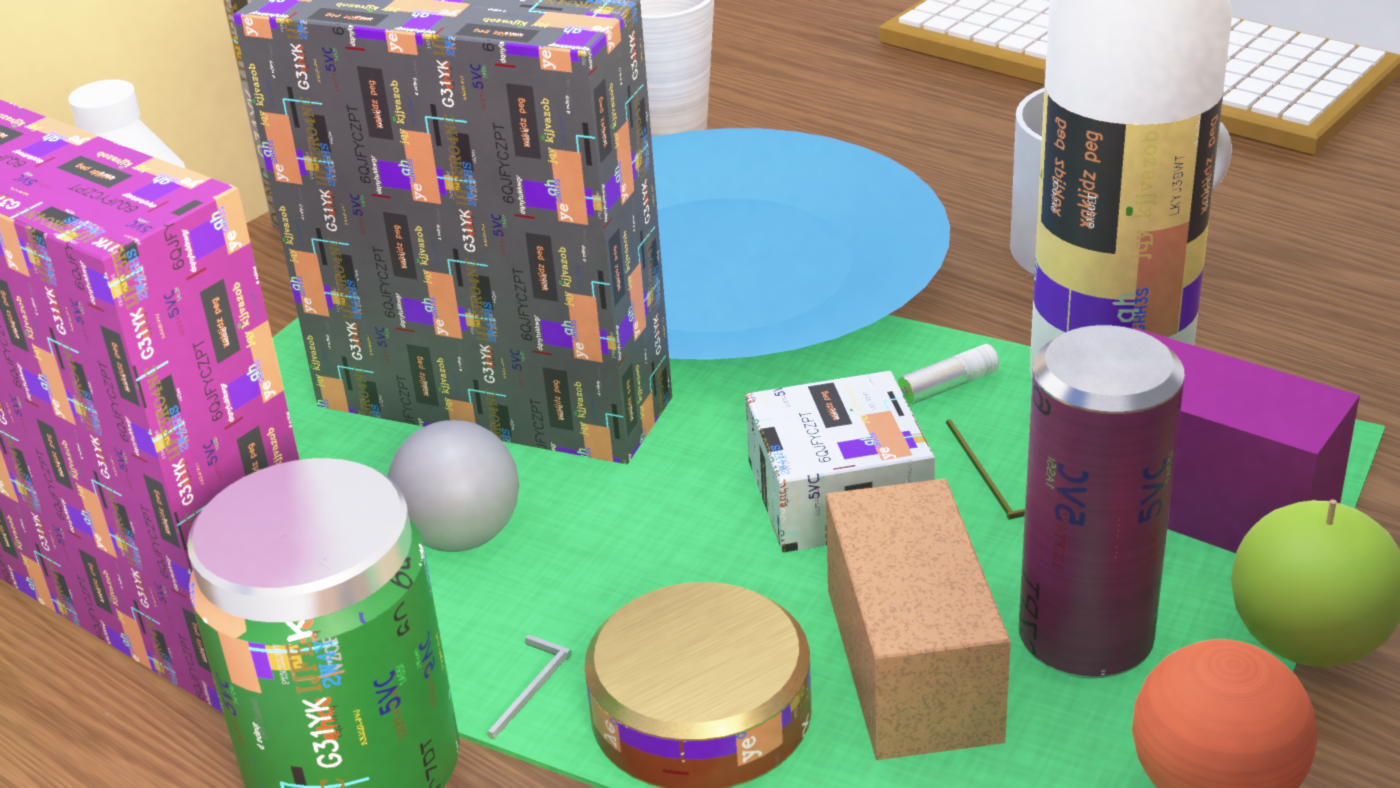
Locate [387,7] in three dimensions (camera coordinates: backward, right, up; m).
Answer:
(-0.773, -0.132, 0.163)

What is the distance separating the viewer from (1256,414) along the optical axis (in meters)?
0.741

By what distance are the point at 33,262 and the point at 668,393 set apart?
0.329 metres

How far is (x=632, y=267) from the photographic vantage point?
2.647ft

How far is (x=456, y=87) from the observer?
2.482 feet

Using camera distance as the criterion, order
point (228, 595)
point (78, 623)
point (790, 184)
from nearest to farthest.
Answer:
point (228, 595), point (78, 623), point (790, 184)

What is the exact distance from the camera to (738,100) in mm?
1155

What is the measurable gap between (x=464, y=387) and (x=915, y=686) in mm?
288

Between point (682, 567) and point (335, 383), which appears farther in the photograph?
point (335, 383)

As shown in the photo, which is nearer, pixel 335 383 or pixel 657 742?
pixel 657 742

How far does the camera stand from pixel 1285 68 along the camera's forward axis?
3.639ft

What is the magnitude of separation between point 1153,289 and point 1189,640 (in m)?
0.169

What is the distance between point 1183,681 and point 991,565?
152 millimetres

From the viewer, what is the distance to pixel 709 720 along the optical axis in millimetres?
655

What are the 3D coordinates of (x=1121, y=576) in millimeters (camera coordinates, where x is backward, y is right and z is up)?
(-676, 156, -67)

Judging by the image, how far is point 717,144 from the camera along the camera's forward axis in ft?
3.480

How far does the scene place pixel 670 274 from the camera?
3.186 ft

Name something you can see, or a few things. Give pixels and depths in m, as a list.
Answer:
- box [916, 620]: 0.666 m
